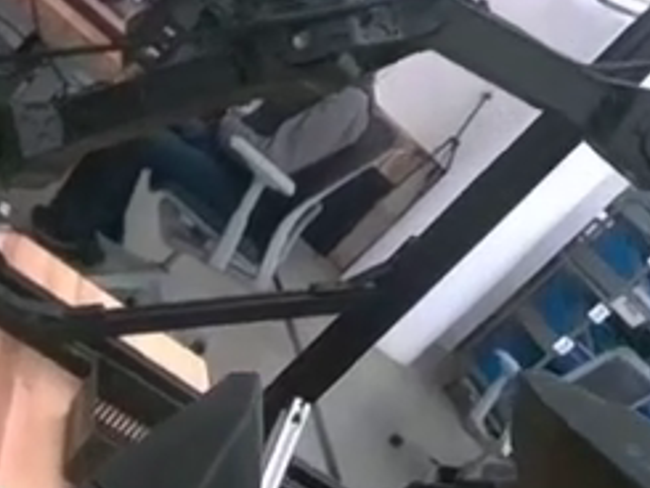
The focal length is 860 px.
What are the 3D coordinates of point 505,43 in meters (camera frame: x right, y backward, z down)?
(0.121, -0.580, -0.135)

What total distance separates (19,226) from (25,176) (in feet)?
0.786

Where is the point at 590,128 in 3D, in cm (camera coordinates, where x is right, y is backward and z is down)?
(17.3, -56.2, -7.5)

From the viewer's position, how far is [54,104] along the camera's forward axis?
26.05 inches

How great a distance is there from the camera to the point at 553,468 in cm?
9.1

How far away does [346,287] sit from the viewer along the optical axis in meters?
0.798

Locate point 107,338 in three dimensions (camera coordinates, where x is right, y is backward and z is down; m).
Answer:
(-0.198, -0.780, 0.086)

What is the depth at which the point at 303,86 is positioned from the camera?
60.7 cm

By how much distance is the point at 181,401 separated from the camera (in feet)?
2.759

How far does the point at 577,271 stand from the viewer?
4.950 meters

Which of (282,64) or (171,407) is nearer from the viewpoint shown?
(282,64)

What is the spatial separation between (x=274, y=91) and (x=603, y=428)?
0.545 metres

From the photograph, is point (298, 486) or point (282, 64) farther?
point (298, 486)

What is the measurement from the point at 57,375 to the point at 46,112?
0.237 m

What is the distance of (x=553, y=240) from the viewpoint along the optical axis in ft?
16.456

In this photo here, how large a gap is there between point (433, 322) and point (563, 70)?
4.582 m

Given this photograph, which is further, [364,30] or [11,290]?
[11,290]

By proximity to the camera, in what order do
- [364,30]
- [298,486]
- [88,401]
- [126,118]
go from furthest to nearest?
[298,486], [88,401], [126,118], [364,30]

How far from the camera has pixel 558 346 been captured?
4.884 meters

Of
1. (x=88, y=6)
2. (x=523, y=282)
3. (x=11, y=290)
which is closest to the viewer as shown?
(x=11, y=290)

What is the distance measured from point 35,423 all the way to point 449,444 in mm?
4062

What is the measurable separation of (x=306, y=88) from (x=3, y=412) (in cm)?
33.7

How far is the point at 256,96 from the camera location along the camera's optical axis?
2.033 feet
